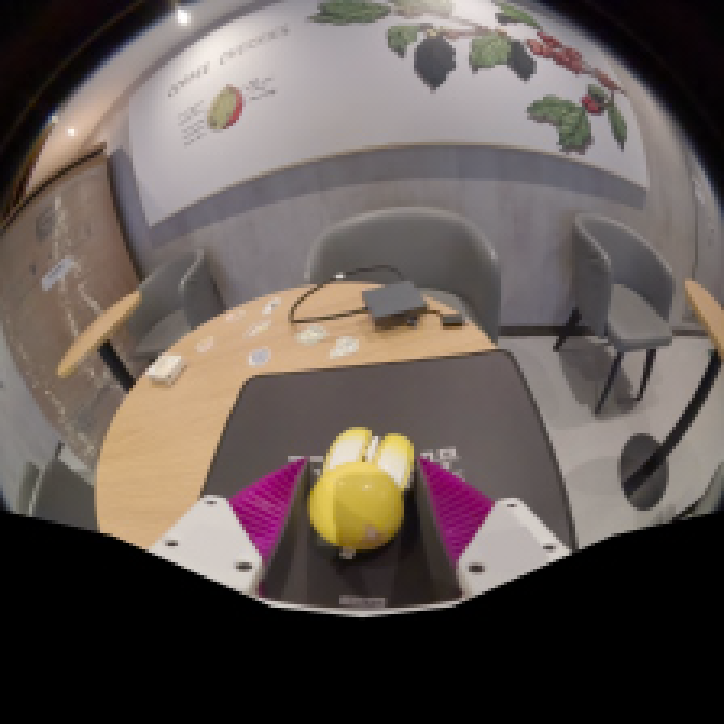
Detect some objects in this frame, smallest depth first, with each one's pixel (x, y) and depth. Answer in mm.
- black mat: [479, 408]; 231 mm
- round wooden table: [156, 457]; 246 mm
- white small box: [166, 370]; 343 mm
- round white sticker: [260, 357]; 354 mm
- gray chair: [447, 256]; 975 mm
- gray chair: [182, 295]; 1140 mm

